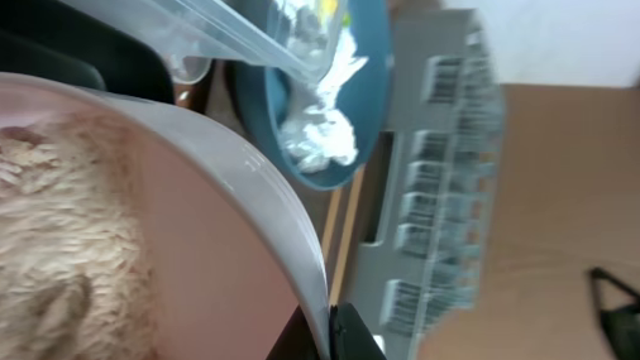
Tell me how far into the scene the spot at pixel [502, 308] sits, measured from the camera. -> 1025 mm or so.
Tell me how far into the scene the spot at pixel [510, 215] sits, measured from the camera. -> 1045 mm or so.
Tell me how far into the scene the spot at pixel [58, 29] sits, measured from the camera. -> 177 mm or so.
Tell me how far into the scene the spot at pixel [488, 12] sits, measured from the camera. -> 740 mm or so.
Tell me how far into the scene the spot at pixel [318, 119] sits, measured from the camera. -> 319 mm or so.
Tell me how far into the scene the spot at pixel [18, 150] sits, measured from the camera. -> 103 mm or so.
